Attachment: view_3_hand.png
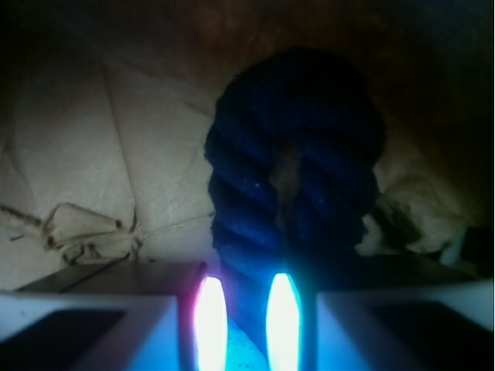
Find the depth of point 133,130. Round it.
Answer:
That's 9 cm.
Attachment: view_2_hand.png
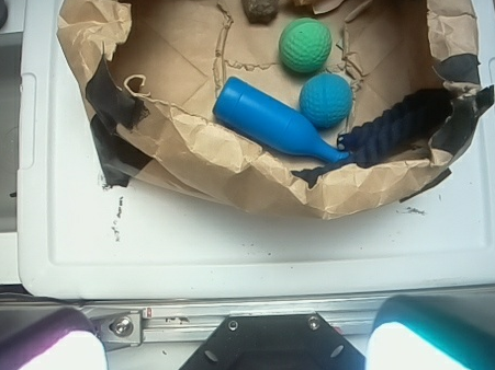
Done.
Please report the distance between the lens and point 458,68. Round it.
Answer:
Maybe 20 cm.
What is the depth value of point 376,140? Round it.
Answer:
Roughly 27 cm from the viewpoint.
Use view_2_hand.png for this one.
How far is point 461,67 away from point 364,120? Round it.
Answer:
Estimated: 10 cm.
